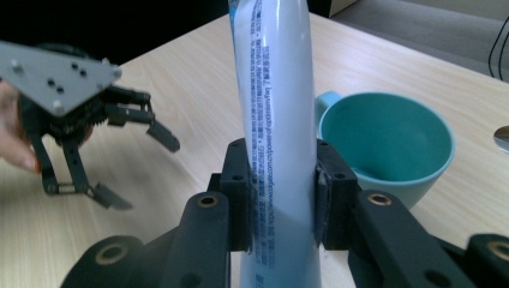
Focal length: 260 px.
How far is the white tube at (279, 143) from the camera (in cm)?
8.7
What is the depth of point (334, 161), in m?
0.087
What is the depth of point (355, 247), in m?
0.072
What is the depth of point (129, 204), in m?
0.248
